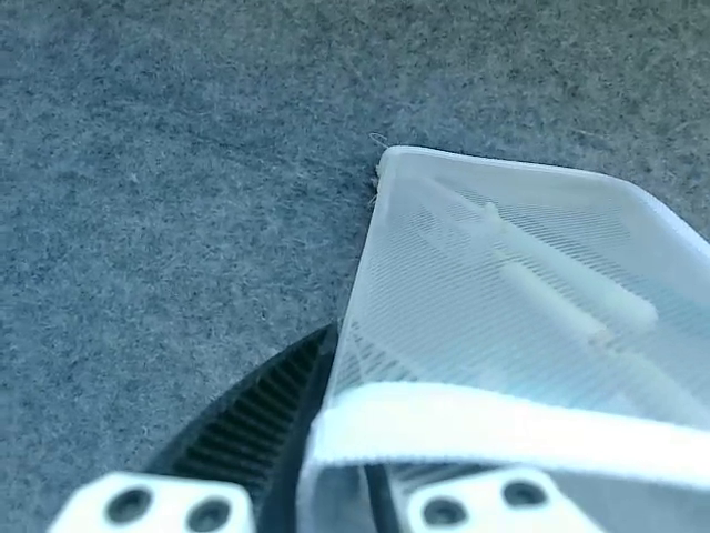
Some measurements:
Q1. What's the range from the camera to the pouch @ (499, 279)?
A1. roughly 24.7 centimetres

